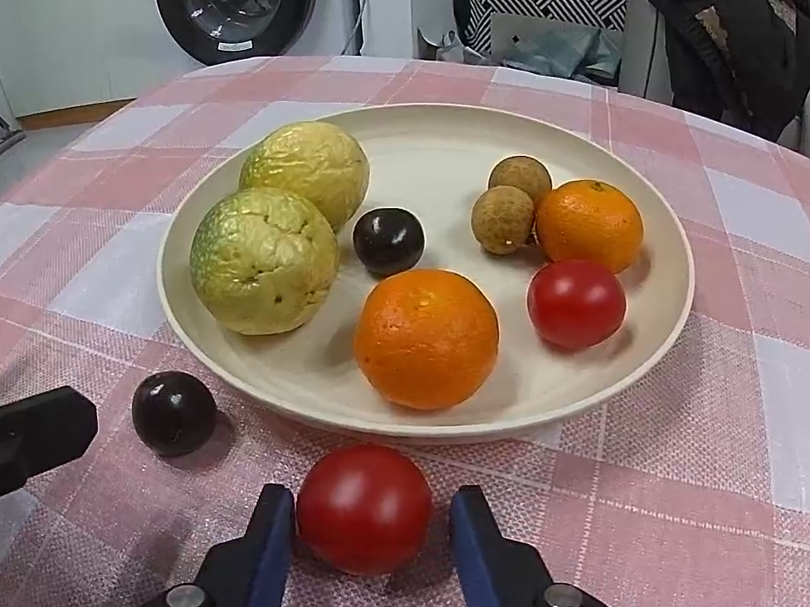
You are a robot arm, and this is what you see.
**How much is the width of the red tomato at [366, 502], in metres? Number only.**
0.030

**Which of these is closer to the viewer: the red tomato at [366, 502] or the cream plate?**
red tomato

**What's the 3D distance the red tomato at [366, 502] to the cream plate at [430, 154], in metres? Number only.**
0.190

